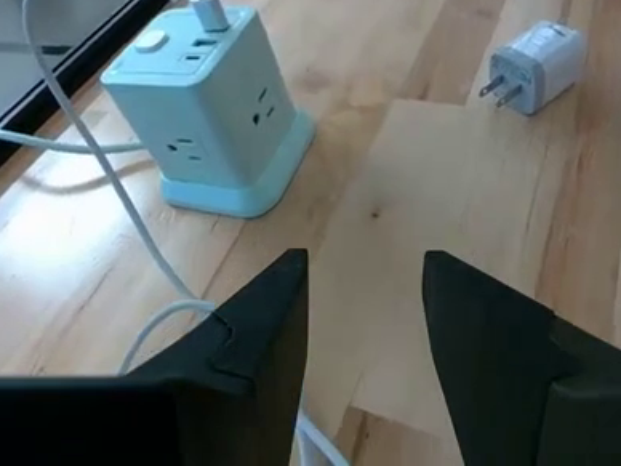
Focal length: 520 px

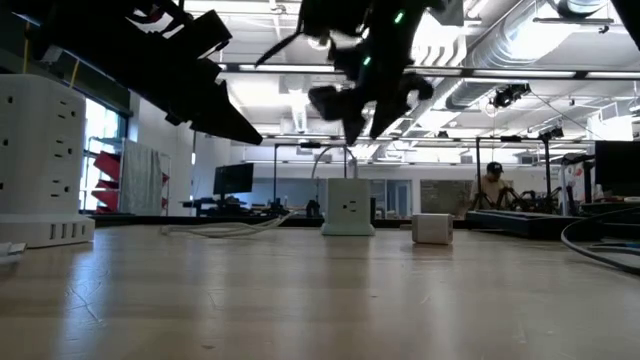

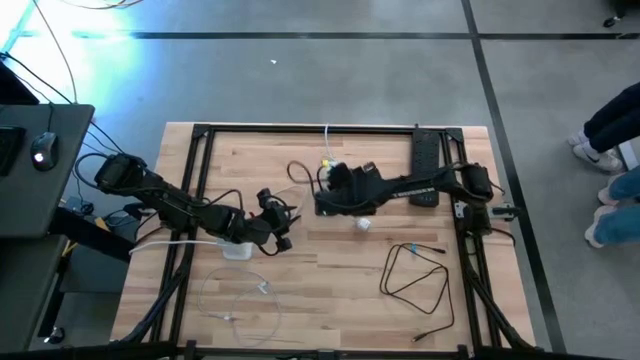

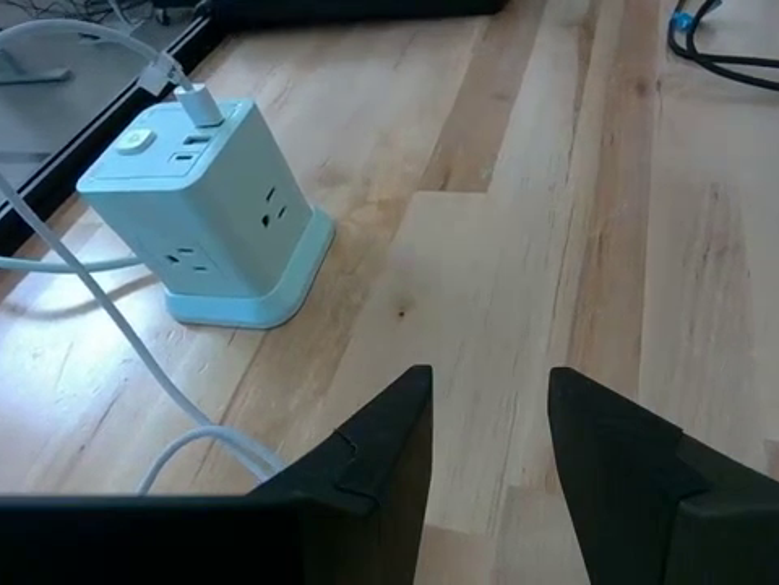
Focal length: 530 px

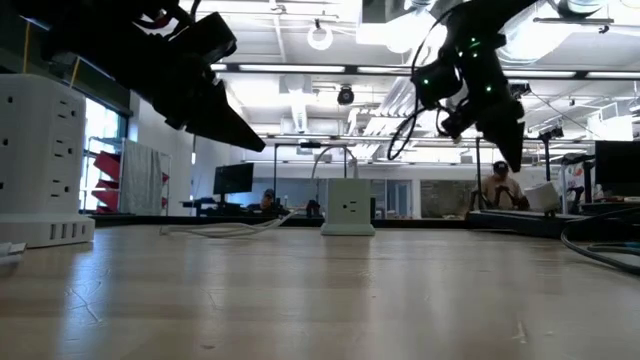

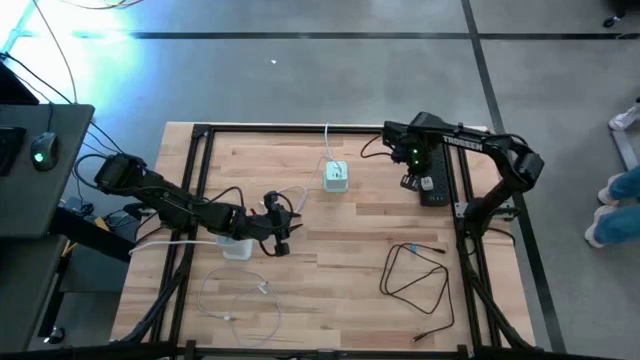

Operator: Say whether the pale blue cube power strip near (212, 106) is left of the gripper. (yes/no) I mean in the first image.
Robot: yes
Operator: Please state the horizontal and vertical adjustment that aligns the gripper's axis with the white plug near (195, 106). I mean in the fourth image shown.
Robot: 11.9 centimetres left and 5.6 centimetres up
